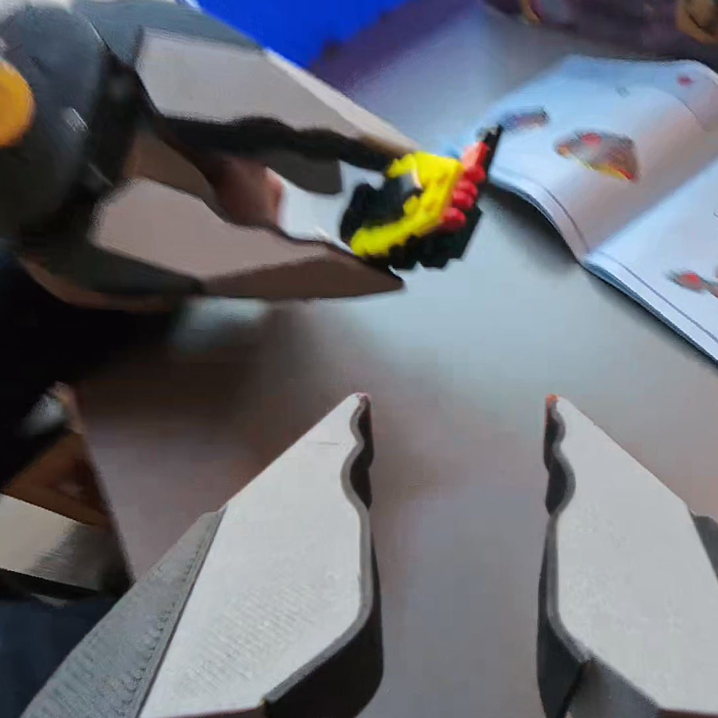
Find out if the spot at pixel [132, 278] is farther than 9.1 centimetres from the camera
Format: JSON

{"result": true}

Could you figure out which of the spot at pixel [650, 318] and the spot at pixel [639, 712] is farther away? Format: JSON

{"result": "spot at pixel [650, 318]"}

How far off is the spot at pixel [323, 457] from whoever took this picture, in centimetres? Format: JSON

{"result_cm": 10.9}

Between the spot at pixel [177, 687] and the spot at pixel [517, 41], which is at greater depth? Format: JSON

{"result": "spot at pixel [517, 41]"}

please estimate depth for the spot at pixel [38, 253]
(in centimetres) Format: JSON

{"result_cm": 21.1}

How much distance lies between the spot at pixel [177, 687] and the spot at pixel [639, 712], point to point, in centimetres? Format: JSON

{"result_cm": 5.6}

